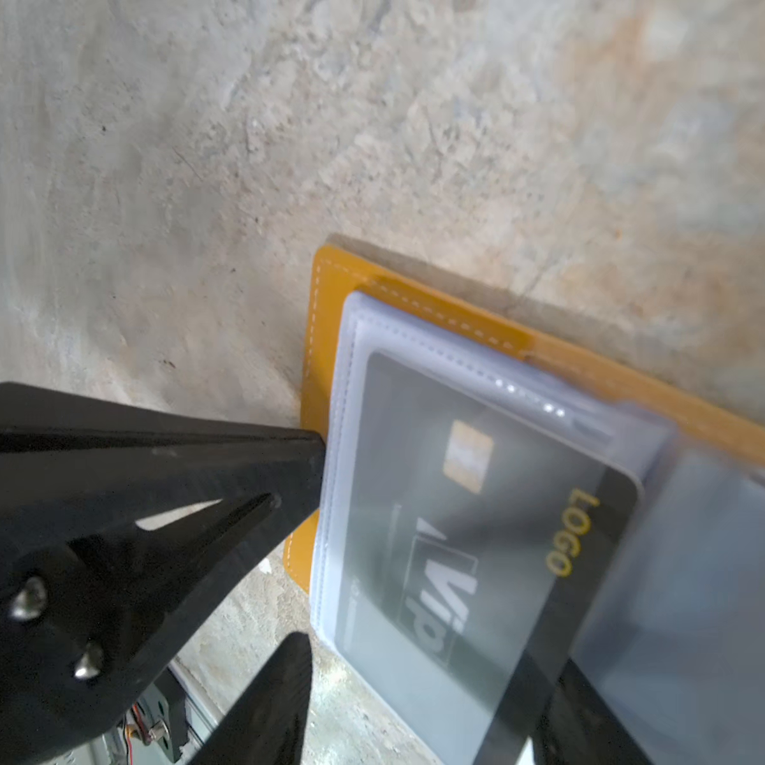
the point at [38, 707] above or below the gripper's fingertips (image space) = below
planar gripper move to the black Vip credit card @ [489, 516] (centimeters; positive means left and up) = (-1.4, 3.2)
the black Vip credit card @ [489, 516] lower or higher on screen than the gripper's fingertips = higher
